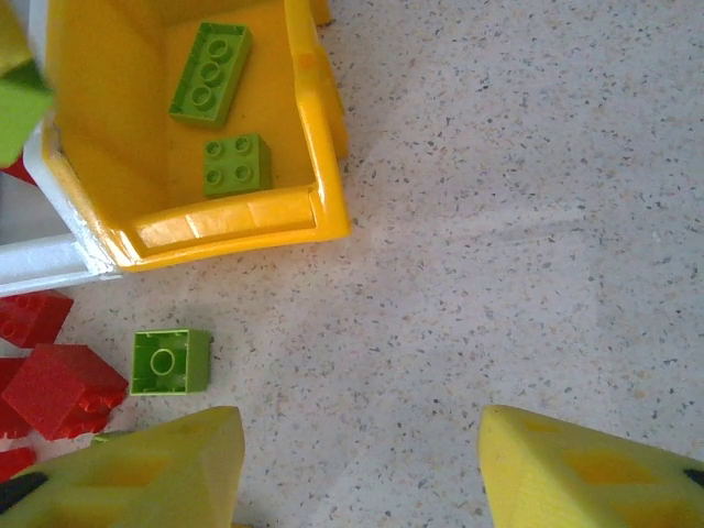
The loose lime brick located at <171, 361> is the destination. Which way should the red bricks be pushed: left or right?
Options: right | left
right
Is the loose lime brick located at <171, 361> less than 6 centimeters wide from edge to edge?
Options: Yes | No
Yes
